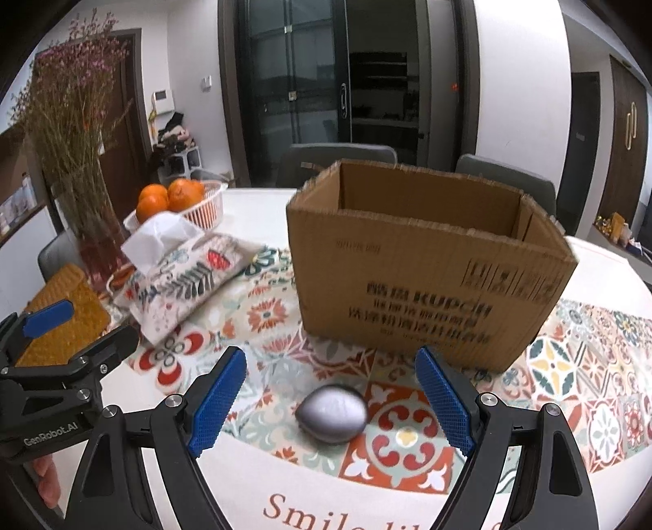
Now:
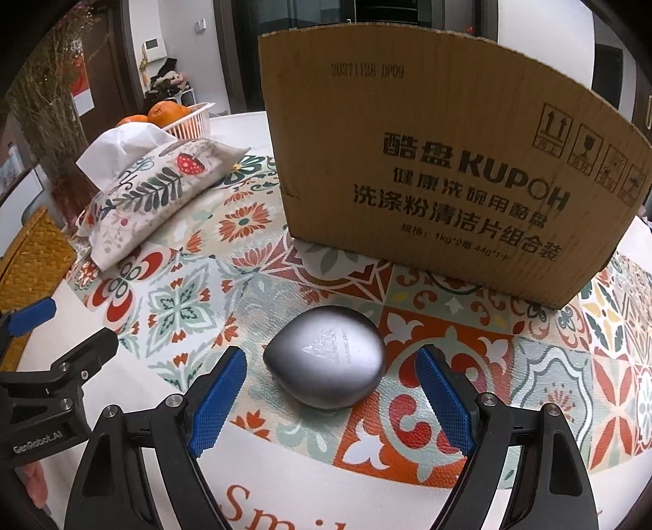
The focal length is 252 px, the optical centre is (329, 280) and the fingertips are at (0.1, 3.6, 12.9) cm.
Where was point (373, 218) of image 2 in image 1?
[361, 324]
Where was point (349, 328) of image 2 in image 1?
[346, 396]
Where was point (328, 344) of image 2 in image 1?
[333, 404]
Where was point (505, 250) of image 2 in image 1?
[450, 341]
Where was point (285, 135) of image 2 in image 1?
[305, 275]
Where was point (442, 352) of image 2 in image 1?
[407, 408]
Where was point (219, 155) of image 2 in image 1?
[240, 250]
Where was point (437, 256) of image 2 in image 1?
[405, 345]
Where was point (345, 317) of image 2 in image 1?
[344, 390]
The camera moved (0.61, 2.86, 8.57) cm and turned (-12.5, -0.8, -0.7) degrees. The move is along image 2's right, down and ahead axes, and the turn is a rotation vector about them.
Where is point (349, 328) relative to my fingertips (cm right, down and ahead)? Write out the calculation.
Same point in image 1: (346, 396)
Lens distortion: small
Corrected for the turn = (346, 396) rotated by (12.5, 0.8, 0.7) degrees = (347, 335)
Shift in y = 335 - 328 = 7 px, too small to triangulate
Estimated depth ≈ 11.8 cm
Right of the camera = (x - centre x) · depth / focal length = (349 - 329) · 11.8 / 252 = 0.9 cm
Down from the camera = (y - centre y) · depth / focal length = (328 - 280) · 11.8 / 252 = 2.2 cm
From the fingertips = (right, down, depth) - fingertips = (0.9, 2.2, 11.8) - (0.1, 3.6, 12.9) = (0.8, -1.4, -1.1) cm
Between the fingers? maybe
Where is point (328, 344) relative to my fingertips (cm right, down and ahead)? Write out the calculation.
Same point in image 1: (333, 404)
Lens distortion: small
Corrected for the turn = (333, 404) rotated by (12.5, 0.8, 0.7) degrees = (335, 342)
Shift in x = 335 - 328 = 7 px, too small to triangulate
Estimated depth ≈ 11.2 cm
Right of the camera = (x - centre x) · depth / focal length = (328 - 329) · 11.2 / 252 = 0.0 cm
Down from the camera = (y - centre y) · depth / focal length = (344 - 280) · 11.2 / 252 = 2.8 cm
From the fingertips = (right, down, depth) - fingertips = (0.0, 2.8, 11.2) - (0.1, 3.6, 12.9) = (-0.1, -0.8, -1.7) cm
Between the fingers? maybe
